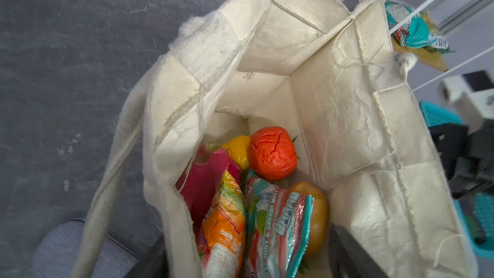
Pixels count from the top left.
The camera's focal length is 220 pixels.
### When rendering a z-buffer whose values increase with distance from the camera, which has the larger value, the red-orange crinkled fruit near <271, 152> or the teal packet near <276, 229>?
the red-orange crinkled fruit

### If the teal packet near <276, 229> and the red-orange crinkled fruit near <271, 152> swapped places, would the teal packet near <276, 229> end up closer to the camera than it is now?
no

